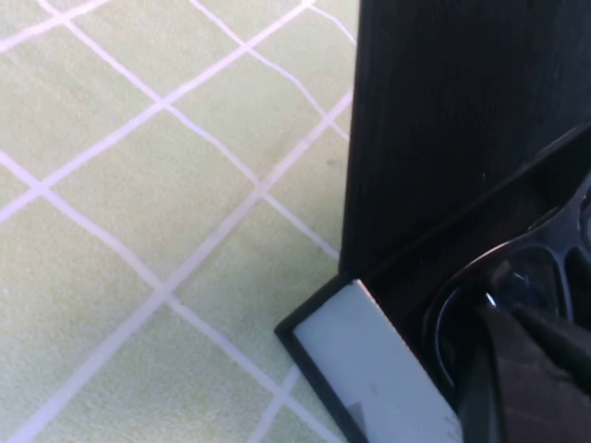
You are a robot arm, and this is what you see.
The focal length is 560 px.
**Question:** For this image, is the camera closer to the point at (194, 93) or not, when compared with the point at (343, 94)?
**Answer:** yes

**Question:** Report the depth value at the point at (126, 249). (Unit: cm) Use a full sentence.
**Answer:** The point at (126, 249) lies at roughly 13.9 cm from the camera.

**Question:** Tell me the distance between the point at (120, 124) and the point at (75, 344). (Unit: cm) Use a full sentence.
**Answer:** The estimated distance from the point at (75, 344) to the point at (120, 124) is 6.5 cm.

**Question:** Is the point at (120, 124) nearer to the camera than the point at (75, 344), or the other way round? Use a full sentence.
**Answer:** Of the point at (75, 344) and the point at (120, 124), the one in front from the camera's view is the point at (75, 344).

